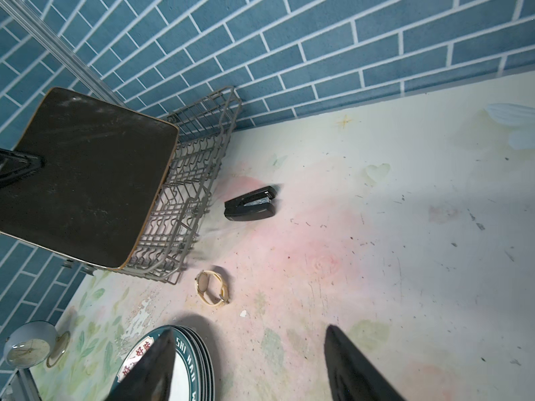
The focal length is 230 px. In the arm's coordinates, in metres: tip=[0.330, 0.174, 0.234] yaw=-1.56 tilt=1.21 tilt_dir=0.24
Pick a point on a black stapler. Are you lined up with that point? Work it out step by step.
Black stapler: pixel (251, 206)
Spot straight below the gripper: (349, 379)
Error right in the picture ≈ -0.098 m
Error up in the picture ≈ 0.240 m
Picture right, in the arm's axes = (cos(yaw), sin(yaw)) = (cos(-1.56), sin(-1.56)) = (0.011, -1.000)
Picture up, in the arm's axes = (-sin(yaw), cos(yaw)) = (1.000, 0.011)
Move = error right × picture right + error up × picture up = -0.098 × (0.011, -1.000) + 0.240 × (1.000, 0.011) = (0.239, 0.101) m
Target = tip + move = (0.330, 0.174) + (0.239, 0.101) = (0.569, 0.275) m
Length of the move = √(0.239² + 0.101²) = 0.259 m
Lined up (within 0.02 m)? 0.259 ≥ 0.02, so no
